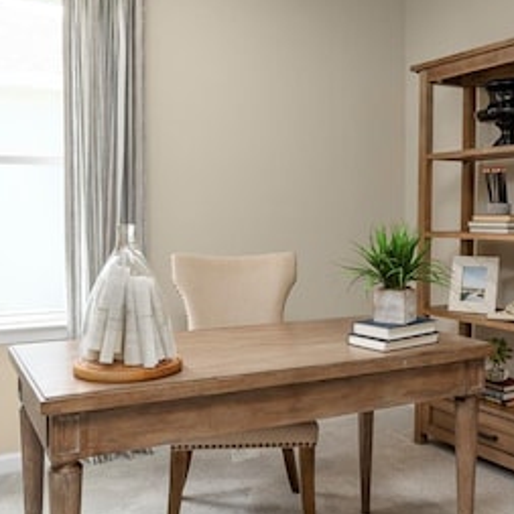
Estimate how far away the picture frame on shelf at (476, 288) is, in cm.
335.5
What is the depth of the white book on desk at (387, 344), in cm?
203.7
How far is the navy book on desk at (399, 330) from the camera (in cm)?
204.9
